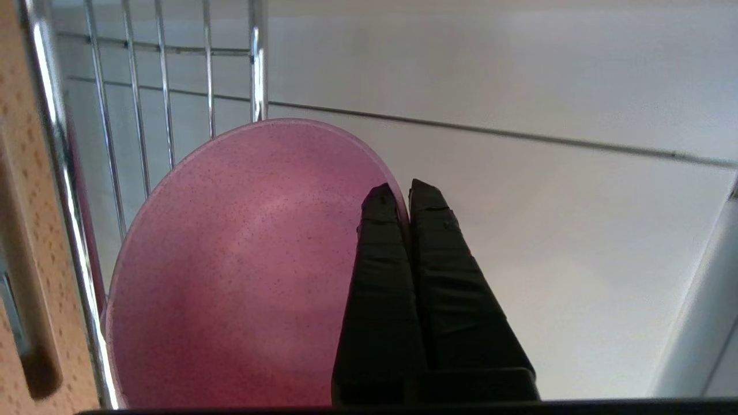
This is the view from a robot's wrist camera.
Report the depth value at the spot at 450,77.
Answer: ~211 mm
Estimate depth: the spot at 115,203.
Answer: ~454 mm
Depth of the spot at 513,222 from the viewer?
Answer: ~214 mm
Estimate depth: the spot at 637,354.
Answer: ~195 mm
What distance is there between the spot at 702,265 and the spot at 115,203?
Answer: ~545 mm
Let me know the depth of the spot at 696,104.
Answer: ~158 mm
